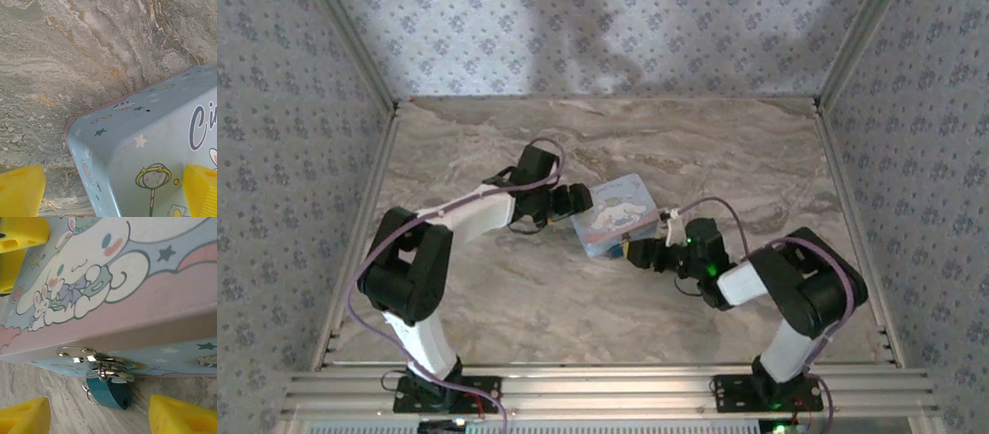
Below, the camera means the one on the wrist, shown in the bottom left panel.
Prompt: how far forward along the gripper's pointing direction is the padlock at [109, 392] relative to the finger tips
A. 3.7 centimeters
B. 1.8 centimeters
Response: B

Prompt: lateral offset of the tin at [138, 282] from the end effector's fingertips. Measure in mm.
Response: right: 11 millimeters

